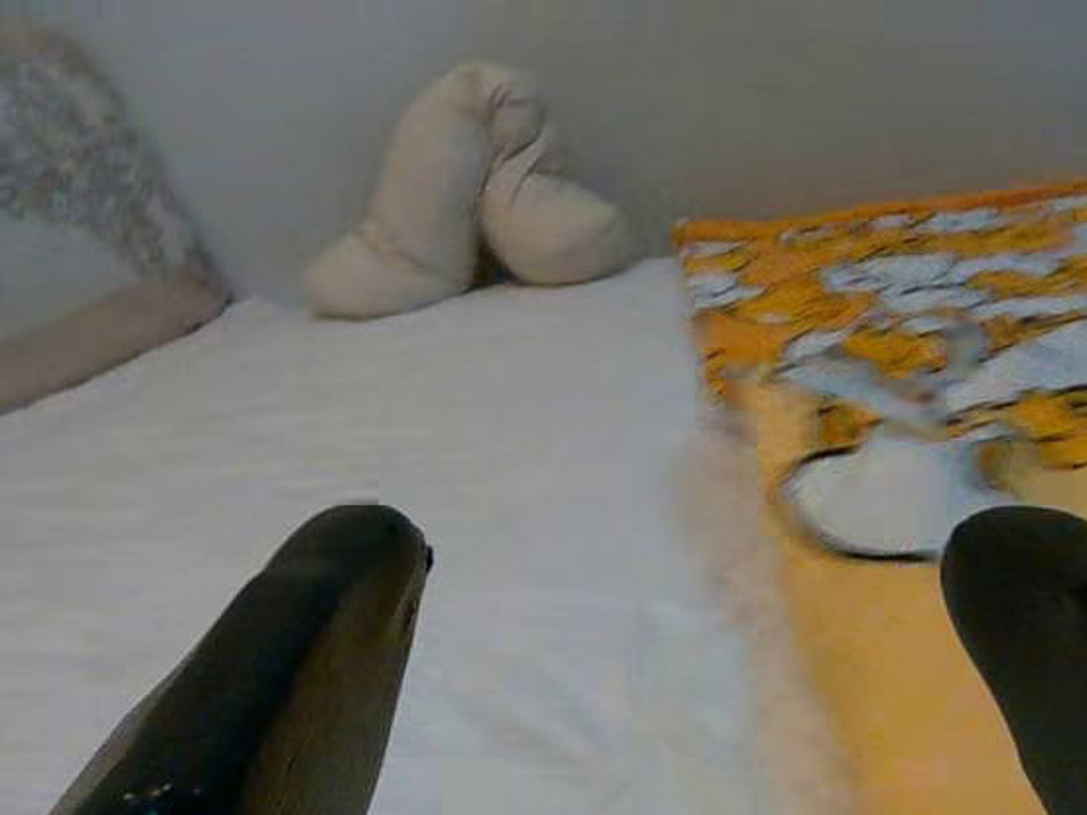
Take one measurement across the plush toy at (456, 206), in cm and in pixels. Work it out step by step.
True size ≈ 26.9 cm
Endpoints: (436, 83), (470, 284)
Size in pixels = √((470 − 436)² + (284 − 83)²) = 204 px
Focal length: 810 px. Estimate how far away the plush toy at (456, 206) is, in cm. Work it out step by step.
Distance = focal length × true size / size in pixels = 810 × 26.9 / 204 = 106.8 cm
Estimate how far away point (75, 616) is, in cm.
47.6
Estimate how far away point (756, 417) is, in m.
0.456
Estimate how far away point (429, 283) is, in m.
1.140
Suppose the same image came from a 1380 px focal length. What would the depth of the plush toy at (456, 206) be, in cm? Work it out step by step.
Distance = focal length × true size / size in pixels = 1380 × 26.9 / 204 = 182.0 cm
